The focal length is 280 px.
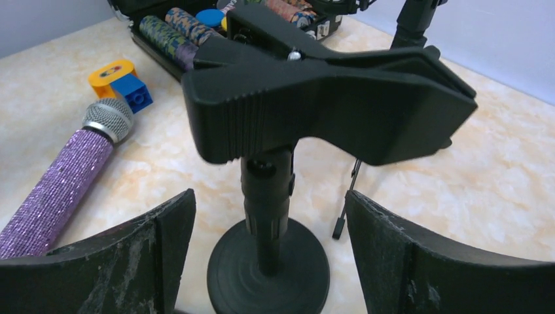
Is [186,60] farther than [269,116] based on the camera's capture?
Yes

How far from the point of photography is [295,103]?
0.076 meters

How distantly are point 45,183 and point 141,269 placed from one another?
0.251 metres

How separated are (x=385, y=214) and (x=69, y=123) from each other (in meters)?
0.414

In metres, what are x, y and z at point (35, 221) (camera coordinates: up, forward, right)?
(-0.056, 0.248, -0.215)

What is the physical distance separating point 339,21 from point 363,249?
46.4 centimetres

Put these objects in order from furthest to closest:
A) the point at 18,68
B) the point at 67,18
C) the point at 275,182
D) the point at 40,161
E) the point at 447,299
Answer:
the point at 67,18 > the point at 18,68 > the point at 40,161 > the point at 275,182 > the point at 447,299

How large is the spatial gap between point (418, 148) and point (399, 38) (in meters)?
0.176

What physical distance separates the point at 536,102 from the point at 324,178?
35.0 cm

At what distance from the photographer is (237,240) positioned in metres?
0.263

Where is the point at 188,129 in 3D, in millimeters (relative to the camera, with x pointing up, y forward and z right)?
(38, 365, -116)

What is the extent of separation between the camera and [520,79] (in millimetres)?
445

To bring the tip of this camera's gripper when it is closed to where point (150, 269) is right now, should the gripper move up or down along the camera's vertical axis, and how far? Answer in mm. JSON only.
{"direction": "down", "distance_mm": 17}

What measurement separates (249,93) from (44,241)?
288mm

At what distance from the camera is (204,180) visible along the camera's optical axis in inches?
12.55

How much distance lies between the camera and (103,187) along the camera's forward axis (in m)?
0.312

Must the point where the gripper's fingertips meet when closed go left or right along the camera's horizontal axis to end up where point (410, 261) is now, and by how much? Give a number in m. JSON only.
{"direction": "right", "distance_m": 0.041}

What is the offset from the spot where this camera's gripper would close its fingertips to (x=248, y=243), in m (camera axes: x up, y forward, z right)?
(-0.058, 0.112, -0.023)

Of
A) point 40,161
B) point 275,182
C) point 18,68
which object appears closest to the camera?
point 275,182

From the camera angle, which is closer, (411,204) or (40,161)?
(411,204)

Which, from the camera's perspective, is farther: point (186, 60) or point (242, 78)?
point (186, 60)

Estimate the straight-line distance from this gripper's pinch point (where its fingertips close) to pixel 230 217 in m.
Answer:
0.156

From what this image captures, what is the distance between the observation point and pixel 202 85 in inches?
2.62

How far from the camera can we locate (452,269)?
0.197 feet

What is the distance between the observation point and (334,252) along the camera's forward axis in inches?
10.72

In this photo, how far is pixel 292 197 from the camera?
30.8cm

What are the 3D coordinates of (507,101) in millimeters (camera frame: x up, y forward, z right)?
(83, 406, 334)
